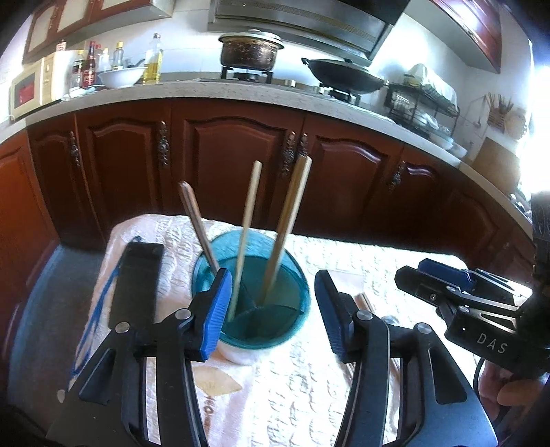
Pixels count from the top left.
Which is closer: the darker stick @ (x=197, y=224), the round teal cup @ (x=252, y=295)? Answer in JSON.
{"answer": "darker stick"}

distance from camera to the spot at (x=312, y=384)? (in inches) Answer in JSON.
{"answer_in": 8.8}

Quick one: depth of the spot at (x=404, y=311)? (in inches) Answer in JSON.
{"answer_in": 13.3}

From the camera, how far is the spot at (x=188, y=324)? (in inches) Answer in JSON.
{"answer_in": 2.9}

How far does the spot at (x=427, y=141) lie from the point of view of this shot? (in inches) Answer in JSON.
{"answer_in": 24.0}

Estimate the real-world distance between the darker stick @ (x=197, y=224) and the round teal cup @ (x=252, y=295). (in inches) Answer in JSON.
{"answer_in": 4.6}

What's the depth of the spot at (x=386, y=66) in this frame? (in inches) Answer in JSON.
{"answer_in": 33.4}

Guess how far the spot at (x=181, y=243) is from the lens. (in inches) Answer in JSON.
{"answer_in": 13.3}

